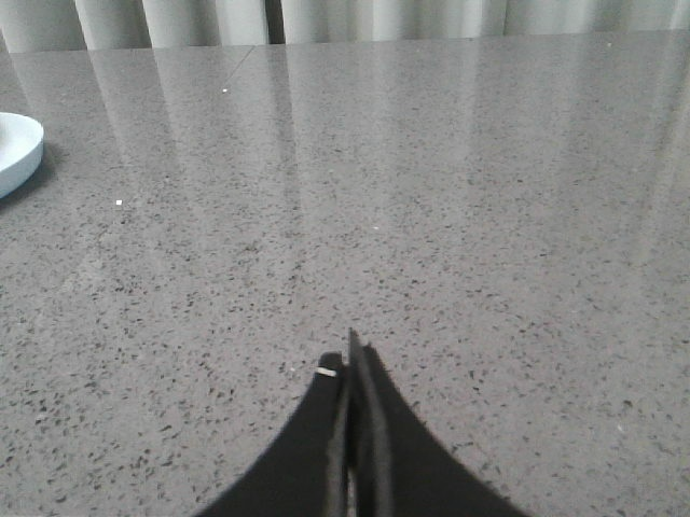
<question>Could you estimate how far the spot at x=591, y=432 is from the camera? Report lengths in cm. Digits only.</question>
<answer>17.0</answer>
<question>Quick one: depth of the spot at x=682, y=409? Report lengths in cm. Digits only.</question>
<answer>17.6</answer>
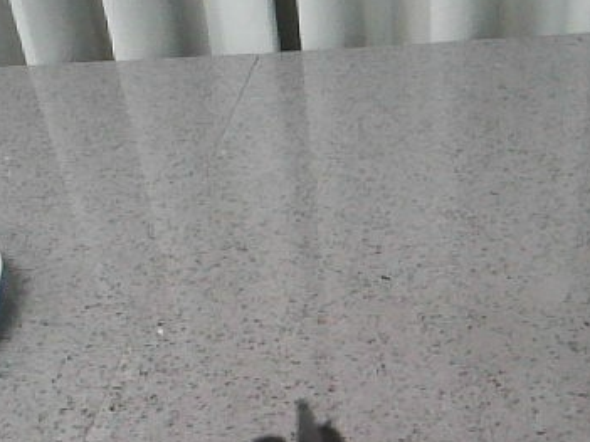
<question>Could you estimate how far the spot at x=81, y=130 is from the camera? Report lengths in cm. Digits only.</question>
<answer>64.2</answer>
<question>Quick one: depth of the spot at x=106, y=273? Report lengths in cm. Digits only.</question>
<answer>45.8</answer>
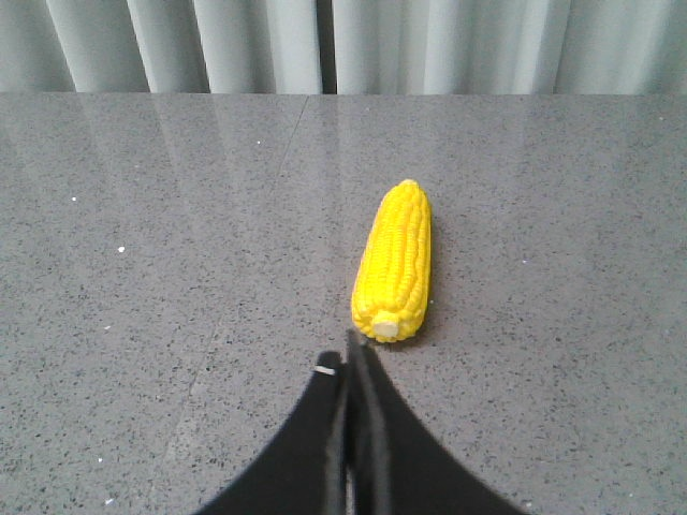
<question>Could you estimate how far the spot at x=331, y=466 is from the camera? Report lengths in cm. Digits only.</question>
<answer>7.1</answer>
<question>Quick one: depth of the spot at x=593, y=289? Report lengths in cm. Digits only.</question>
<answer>39.5</answer>
